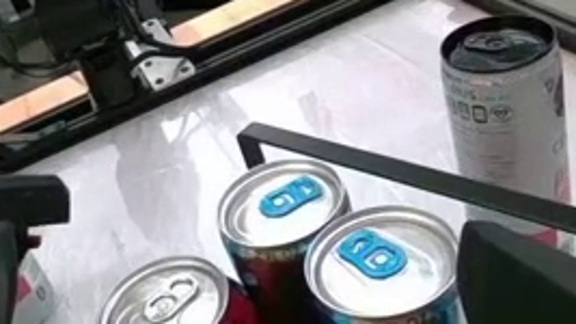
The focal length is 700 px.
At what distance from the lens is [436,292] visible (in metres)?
0.23

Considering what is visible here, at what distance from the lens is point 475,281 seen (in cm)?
11.5

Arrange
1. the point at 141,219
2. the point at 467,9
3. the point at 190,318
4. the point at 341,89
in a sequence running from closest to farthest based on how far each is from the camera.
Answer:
the point at 190,318, the point at 141,219, the point at 341,89, the point at 467,9

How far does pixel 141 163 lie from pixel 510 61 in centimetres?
40.1

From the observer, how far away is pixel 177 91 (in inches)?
29.57

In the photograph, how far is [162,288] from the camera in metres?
0.27

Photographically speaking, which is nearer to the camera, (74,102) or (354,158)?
(354,158)

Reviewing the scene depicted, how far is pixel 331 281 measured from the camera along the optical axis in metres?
0.24

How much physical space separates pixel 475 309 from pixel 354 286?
0.405ft

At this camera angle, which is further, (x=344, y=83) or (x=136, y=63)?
(x=136, y=63)

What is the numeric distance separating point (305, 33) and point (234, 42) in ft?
0.27

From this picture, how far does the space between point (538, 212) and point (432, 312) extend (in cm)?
4.9

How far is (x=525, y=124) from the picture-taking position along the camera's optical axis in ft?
1.22

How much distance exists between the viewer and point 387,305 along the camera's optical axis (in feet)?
0.74

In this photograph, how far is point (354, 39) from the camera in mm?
752

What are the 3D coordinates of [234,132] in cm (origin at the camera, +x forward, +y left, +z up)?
(67.0, 5.3, 2.8)

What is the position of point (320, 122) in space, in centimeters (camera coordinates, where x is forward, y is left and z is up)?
(64.4, -2.6, 3.6)

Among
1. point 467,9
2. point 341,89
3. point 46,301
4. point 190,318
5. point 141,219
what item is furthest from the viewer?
point 467,9

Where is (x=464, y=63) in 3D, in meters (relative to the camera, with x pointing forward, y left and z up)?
(0.370, -0.086, 0.049)

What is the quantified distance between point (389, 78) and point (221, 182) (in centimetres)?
18.7

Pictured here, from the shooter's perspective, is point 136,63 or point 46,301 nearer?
point 46,301

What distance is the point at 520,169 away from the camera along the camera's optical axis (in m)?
0.39

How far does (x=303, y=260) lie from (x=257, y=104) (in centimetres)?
44.9
